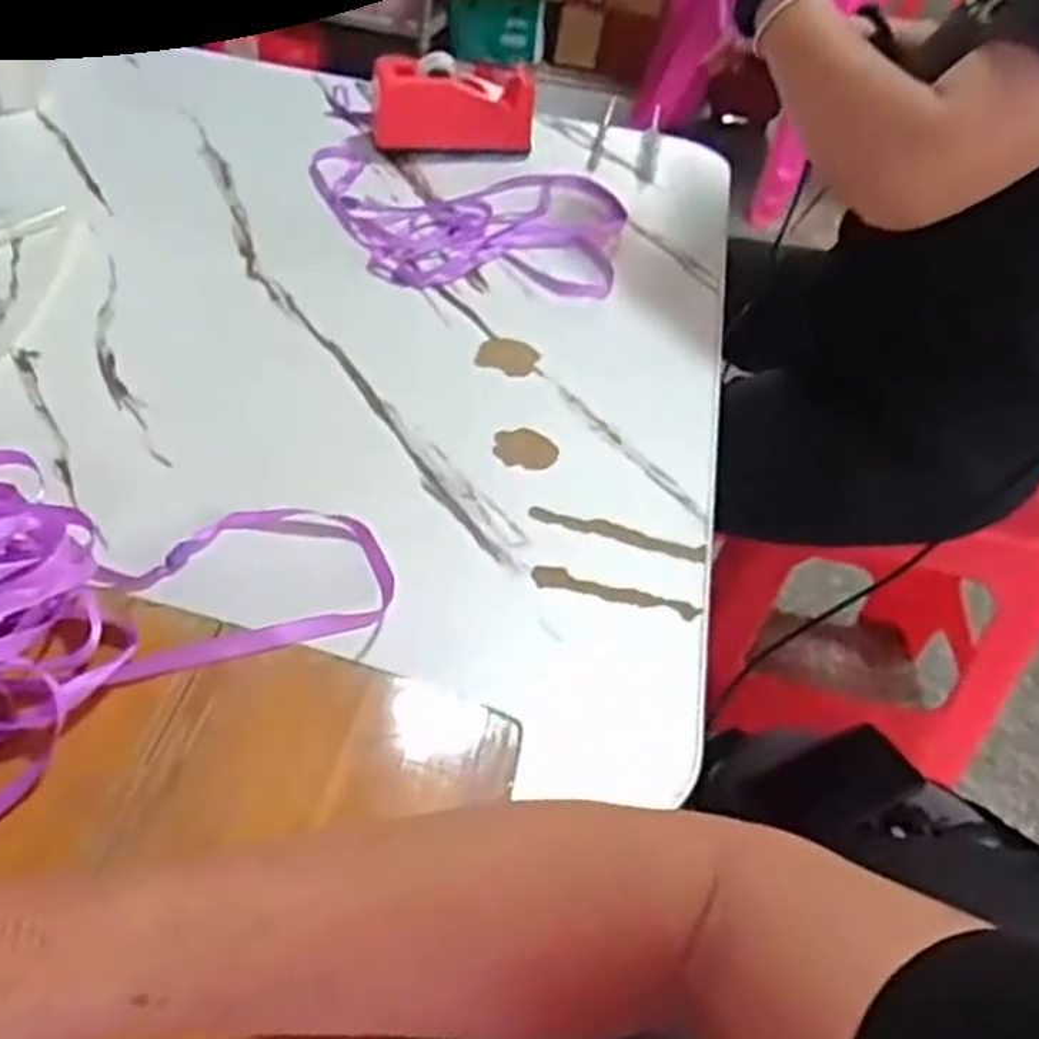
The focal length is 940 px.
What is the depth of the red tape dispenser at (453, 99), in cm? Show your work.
Opposite edges: (372, 103), (534, 107)
Actual size ≈ 15.1 cm
Apparent size = sqrt((534 - 372)^2 + (107 - 103)^2) = 162 px
Distance = focal length * actual size / apparent size = 940 * 15.1 / 162 = 87.6 cm
